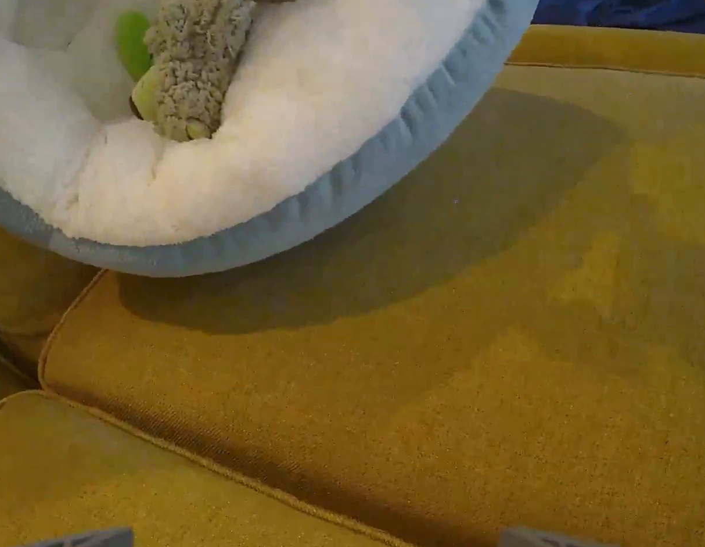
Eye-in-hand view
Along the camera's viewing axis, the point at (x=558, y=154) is 19.6 inches out.
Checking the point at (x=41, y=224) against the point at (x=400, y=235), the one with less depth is the point at (x=41, y=224).
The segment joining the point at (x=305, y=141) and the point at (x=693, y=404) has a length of 10.5 inches.
